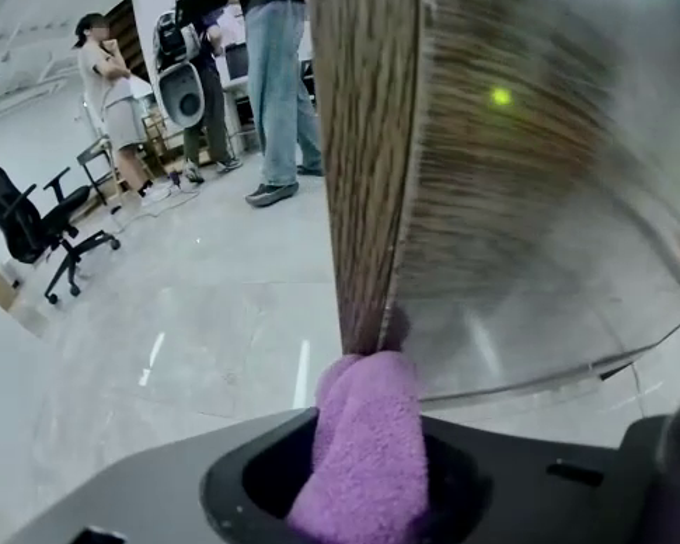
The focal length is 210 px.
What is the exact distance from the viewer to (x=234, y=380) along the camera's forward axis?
0.432 meters

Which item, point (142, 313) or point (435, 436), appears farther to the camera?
point (142, 313)

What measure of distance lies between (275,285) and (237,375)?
303 millimetres

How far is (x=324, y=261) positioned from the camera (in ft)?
2.438

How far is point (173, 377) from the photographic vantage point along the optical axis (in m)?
0.429

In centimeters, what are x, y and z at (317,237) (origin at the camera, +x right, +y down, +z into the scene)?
(-9.0, -14.0, 85.4)

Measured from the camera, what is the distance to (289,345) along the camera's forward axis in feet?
1.644

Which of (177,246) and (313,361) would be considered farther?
(177,246)

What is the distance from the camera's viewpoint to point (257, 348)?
1.622 feet

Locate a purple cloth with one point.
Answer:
(369, 468)

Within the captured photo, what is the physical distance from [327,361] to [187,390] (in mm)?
371

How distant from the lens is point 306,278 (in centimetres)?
68.1

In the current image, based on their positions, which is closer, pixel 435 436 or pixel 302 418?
pixel 435 436

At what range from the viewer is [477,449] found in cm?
4.3

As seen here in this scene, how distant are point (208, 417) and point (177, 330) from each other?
31.0cm

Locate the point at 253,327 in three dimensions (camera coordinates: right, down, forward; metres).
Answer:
(-0.240, 0.149, 0.542)

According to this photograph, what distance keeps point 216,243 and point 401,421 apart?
1.016 meters

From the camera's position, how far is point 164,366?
0.451 meters
